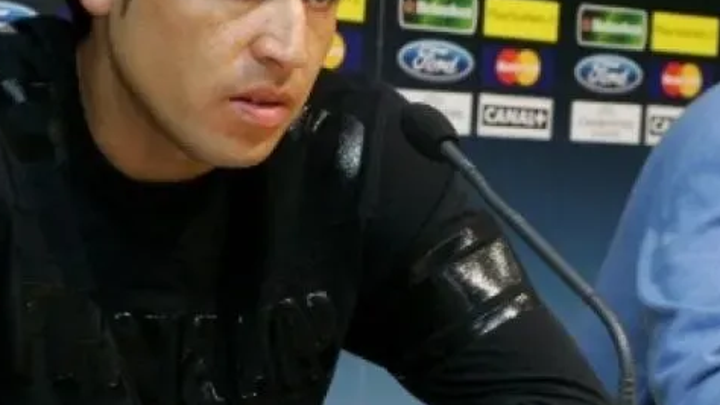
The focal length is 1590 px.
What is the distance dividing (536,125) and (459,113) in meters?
0.15

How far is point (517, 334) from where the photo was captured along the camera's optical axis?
4.20 feet

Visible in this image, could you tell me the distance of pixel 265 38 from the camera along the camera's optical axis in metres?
1.18

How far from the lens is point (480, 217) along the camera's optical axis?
1353 mm

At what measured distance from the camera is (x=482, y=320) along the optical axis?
1.30 meters

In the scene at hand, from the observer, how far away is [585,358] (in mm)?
1300

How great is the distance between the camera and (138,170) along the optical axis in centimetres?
128

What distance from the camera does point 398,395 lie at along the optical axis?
8.38 ft

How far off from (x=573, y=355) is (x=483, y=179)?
30 centimetres

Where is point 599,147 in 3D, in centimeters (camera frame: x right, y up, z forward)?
(41, 9, 273)

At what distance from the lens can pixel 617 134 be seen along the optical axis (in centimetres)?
274

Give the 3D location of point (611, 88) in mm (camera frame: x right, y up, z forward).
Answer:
(434, 197, 2723)

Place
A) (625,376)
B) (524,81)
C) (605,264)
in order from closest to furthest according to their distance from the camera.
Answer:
1. (625,376)
2. (605,264)
3. (524,81)

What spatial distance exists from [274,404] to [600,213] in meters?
1.52

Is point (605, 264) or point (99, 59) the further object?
point (605, 264)

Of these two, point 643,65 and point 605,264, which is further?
point 643,65

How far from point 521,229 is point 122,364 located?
0.40 m

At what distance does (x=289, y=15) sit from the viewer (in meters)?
1.18

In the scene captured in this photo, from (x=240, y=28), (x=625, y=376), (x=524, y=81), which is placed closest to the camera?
(x=625, y=376)

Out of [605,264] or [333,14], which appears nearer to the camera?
[333,14]

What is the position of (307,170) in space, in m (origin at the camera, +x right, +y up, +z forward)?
(-0.04, 0.03, 1.34)

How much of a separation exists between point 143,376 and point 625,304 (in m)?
0.65

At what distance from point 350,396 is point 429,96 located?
50 centimetres
